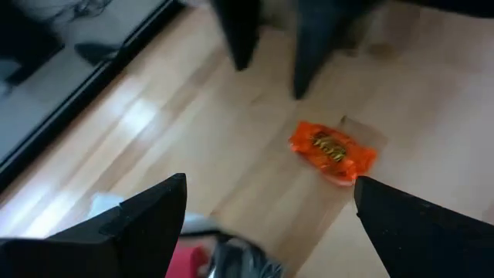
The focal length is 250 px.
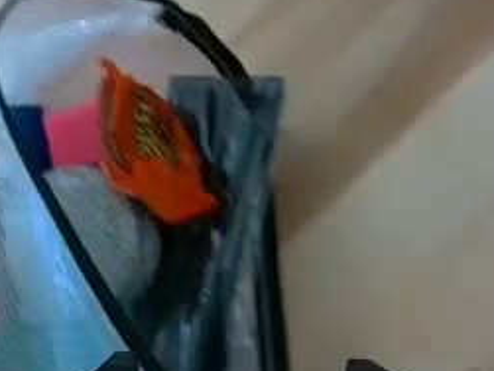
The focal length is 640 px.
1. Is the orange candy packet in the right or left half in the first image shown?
right
